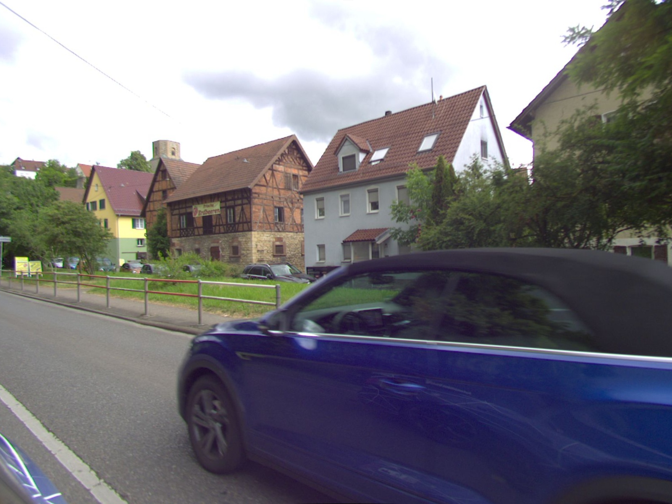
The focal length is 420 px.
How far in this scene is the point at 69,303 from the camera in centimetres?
1445

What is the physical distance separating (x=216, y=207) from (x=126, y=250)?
99.3 feet

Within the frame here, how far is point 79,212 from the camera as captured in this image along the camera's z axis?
2347 centimetres

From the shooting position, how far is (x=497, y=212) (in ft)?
27.5

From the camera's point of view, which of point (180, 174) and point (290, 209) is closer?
point (290, 209)

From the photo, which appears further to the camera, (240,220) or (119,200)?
(119,200)

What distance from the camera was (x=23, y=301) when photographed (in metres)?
16.3

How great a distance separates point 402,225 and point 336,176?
20.1ft

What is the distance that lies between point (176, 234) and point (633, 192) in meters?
38.1

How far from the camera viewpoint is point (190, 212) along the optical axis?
37622 mm

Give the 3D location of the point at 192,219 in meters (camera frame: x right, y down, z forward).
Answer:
(-12.57, -2.84, 37.42)

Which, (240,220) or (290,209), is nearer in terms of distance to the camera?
(240,220)

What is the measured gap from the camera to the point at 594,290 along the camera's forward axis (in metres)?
1.78

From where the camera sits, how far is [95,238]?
23281 mm

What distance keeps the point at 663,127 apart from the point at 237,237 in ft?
99.4

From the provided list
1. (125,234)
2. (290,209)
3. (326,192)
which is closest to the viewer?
(326,192)

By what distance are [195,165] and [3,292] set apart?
29.5 metres

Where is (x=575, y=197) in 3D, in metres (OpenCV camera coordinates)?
(3.94, -0.87, 6.75)

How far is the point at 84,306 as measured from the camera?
13307 mm

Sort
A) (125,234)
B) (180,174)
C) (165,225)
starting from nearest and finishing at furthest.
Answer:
(165,225) → (180,174) → (125,234)

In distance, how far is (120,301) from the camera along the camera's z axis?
14406 millimetres

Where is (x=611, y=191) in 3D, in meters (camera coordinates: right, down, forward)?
(4.80, -1.02, 7.12)

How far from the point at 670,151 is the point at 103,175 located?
67.5 meters
